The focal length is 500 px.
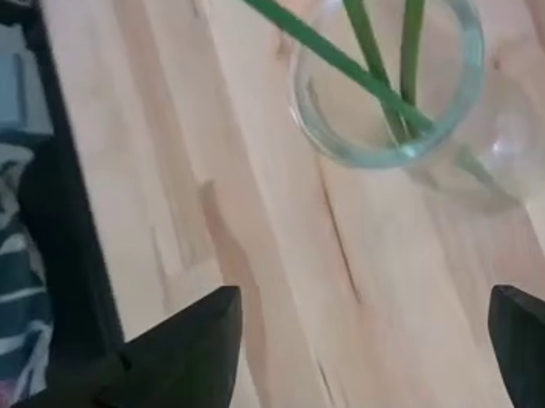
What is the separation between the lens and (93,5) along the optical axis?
1.300ft

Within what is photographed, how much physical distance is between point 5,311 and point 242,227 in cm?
56.7

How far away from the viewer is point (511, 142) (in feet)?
0.799

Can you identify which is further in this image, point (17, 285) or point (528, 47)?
point (17, 285)

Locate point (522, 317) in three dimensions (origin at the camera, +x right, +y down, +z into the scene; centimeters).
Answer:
(4.6, 2.1, 8.7)

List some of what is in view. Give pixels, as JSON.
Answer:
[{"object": "clear round glass vase", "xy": [390, 70]}]

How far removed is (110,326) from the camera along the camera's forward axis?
1.297 ft

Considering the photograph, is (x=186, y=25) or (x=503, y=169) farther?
(x=186, y=25)

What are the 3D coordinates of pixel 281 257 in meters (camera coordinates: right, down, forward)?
(0.006, 0.033, 0.314)

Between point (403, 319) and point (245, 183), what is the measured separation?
0.430 feet

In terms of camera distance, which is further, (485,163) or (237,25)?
(237,25)

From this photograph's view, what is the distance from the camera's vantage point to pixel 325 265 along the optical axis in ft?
0.977

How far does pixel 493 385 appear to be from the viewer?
0.805ft

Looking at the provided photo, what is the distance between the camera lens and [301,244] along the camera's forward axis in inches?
12.08

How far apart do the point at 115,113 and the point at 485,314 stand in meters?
0.294

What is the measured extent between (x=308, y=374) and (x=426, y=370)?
0.074 m

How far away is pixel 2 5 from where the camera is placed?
1.272 ft

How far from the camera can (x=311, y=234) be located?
0.303m
